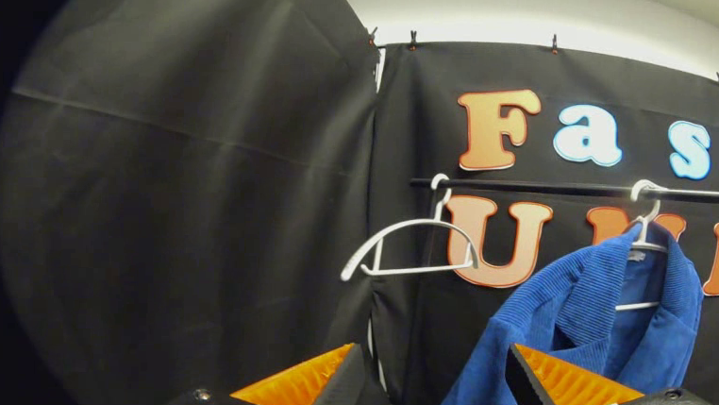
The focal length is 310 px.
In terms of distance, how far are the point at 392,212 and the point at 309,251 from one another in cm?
34.3

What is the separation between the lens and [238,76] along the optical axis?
489 millimetres

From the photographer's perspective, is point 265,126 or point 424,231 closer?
point 265,126

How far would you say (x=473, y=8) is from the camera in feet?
3.678

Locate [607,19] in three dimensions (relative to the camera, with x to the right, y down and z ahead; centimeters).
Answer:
(115.4, -109.8, 85.6)

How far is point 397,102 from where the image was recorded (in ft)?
3.450

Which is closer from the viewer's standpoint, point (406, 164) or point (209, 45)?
point (209, 45)

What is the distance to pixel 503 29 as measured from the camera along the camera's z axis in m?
1.034

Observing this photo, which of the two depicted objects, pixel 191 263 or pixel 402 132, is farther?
pixel 402 132

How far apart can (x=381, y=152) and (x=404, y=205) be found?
22.8 cm

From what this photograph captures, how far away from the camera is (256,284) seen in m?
0.583

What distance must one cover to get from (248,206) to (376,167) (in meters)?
0.570

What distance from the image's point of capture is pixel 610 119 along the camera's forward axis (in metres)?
0.712

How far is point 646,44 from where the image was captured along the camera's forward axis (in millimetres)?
741

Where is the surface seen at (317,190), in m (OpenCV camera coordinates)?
(-0.116, -0.037, 0.820)

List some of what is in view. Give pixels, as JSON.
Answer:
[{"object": "empty white hanger", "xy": [408, 247]}, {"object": "blue corduroy jacket", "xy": [582, 351]}, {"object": "white plastic hanger", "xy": [641, 241]}]

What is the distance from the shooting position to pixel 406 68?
1063 millimetres

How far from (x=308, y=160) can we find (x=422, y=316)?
669 millimetres
